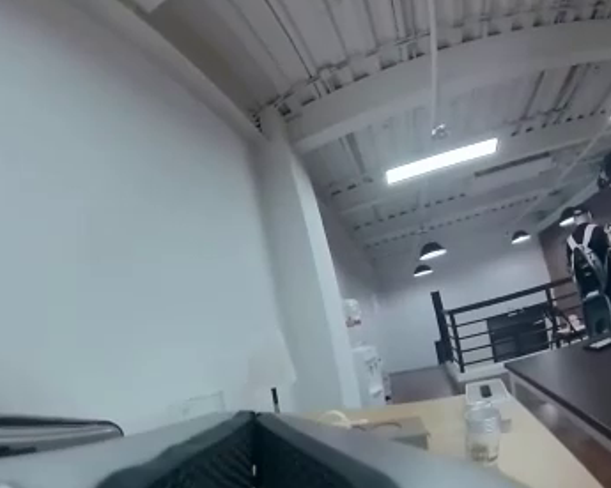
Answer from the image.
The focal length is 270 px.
Q1. I'm trying to tell which is farther from the camera, point column 452, row 375 or point column 433, row 340.
A1. point column 433, row 340

Q2. From the viewpoint of this shot, is point column 61, row 207 under 40 cm away? Answer yes or no.
A2. No

Q3. Give me the depth of point column 216, row 405. Report lengths in cm.
A3. 63.2

Q4. closer one? point column 146, row 82 / point column 215, row 377
A4. point column 215, row 377

Q5. I want to know how far point column 487, row 312 is from the camera. Report lengths in cm.
A5. 435.8

Q6. Find the real distance, not the image one, between point column 216, row 405 and point column 433, row 340. Report lengths in cm.
A6. 476.0

Q7. Can you measure point column 452, row 375 to point column 215, row 377? Report lengths in cm.
A7. 352.8

